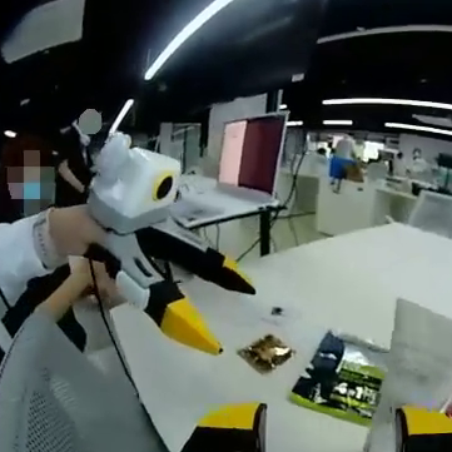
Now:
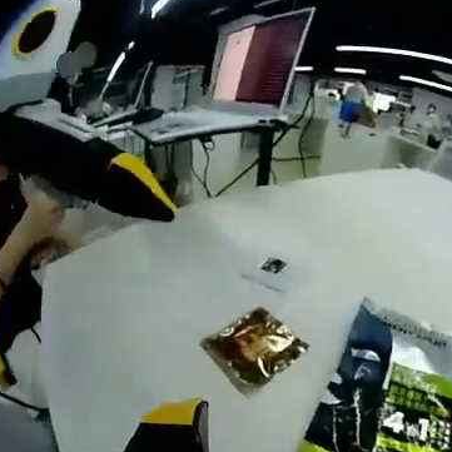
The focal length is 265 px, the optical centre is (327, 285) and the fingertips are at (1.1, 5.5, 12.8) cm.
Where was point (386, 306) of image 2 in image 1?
[343, 331]
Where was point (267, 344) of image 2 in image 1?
[273, 352]
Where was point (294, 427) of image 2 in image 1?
[287, 387]
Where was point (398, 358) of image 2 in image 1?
[347, 357]
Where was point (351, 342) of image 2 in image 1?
[320, 350]
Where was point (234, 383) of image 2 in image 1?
[256, 370]
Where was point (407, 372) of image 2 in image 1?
[352, 364]
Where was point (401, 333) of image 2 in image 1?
[351, 345]
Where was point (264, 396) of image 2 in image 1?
[272, 374]
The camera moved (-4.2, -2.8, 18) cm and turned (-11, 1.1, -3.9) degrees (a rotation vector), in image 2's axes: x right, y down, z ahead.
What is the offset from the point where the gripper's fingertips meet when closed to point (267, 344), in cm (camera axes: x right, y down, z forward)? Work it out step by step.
Same point in image 1: (273, 352)
Lens distortion: small
Corrected for the turn = (273, 352) rotated by (11, -1.1, 3.9) degrees = (267, 296)
Shift in y = 296 − 344 = -48 px
Pixels from centre = 296 − 285 = 11 px
Depth = (focal length × move down − pixels from centre × move ahead) ÷ shift = (265 × (-2.8) − 11 × 18) ÷ (-48) = (-742 − 198) ÷ (-48) = -940 ÷ (-48) = 19.6 cm
Right of the camera ≈ -4.6 cm
Down from the camera ≈ 4.5 cm
From the fingertips = (right, down, depth) − fingertips = (-4.6, 4.5, 19.6) − (1.1, 5.5, 12.8) = (-5.7, -1.0, 6.8) cm
Would the fingertips close on that exact spot? no
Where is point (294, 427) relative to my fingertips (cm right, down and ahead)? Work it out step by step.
Same point in image 1: (287, 387)
Lens distortion: large, but it has little effect on this depth
Corrected for the turn = (287, 387) rotated by (11, -1.1, 3.9) degrees = (279, 329)
Shift in y = 329 − 427 = -98 px
Pixels from centre = 329 − 285 = 44 px
Depth = (focal length × move down − pixels from centre × move ahead) ÷ shift = (265 × (-2.8) − 44 × 18) ÷ (-98) = (-742 − 792) ÷ (-98) = -1534 ÷ (-98) = 15.7 cm
Right of the camera ≈ -2.2 cm
Down from the camera ≈ 9.4 cm
From the fingertips = (right, down, depth) − fingertips = (-2.2, 9.4, 15.7) − (1.1, 5.5, 12.8) = (-3.3, 3.9, 2.9) cm
Would the fingertips close on that exact spot? no
